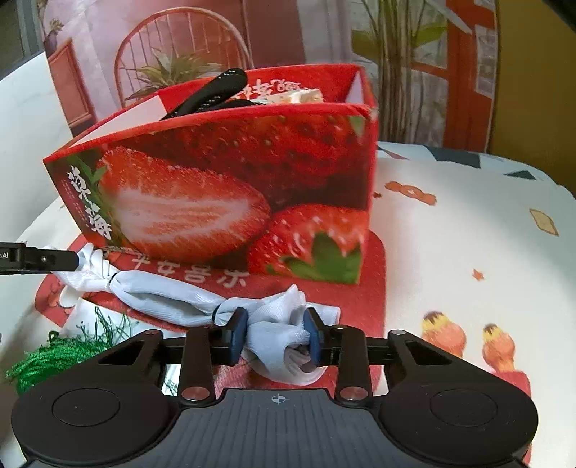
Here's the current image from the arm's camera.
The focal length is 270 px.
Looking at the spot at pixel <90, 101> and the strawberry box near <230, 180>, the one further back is the spot at pixel <90, 101>.
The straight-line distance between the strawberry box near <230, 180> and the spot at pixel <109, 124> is ten inches.
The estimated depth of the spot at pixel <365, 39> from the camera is fifteen inches.
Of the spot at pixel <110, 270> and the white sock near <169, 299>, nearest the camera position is the white sock near <169, 299>.
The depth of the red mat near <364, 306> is seven inches.
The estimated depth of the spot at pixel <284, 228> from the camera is seven inches.
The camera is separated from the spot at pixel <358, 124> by four inches.
